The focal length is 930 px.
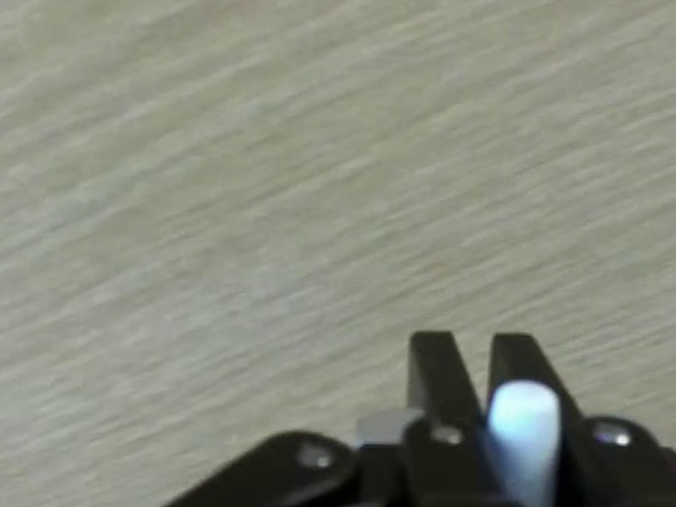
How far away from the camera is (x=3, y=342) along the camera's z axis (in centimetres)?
18.6

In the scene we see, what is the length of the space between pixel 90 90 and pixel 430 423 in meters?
0.092

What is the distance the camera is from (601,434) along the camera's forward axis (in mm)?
129

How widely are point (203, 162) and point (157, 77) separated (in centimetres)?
1.8

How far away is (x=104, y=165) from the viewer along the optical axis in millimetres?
179

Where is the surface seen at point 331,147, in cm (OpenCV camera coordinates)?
(-0.1, -2.1, 18.6)

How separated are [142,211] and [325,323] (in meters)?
0.045

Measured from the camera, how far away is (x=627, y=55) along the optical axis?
7.55 inches

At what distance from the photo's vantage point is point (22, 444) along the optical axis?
19.3 cm

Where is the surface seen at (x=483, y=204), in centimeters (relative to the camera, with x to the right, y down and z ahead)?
(3.0, -1.0, 19.6)

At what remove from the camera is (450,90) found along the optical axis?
18.7cm

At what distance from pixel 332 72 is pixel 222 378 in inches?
2.66

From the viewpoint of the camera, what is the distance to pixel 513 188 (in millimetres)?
196

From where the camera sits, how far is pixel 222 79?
17.8 cm

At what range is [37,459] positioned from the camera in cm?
19.4

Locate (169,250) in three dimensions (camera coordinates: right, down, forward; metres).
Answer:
(-0.034, -0.001, 0.186)

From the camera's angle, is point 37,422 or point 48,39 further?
point 37,422

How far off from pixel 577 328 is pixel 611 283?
0.013 m

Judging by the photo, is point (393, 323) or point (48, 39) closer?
point (48, 39)

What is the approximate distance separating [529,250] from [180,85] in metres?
0.081
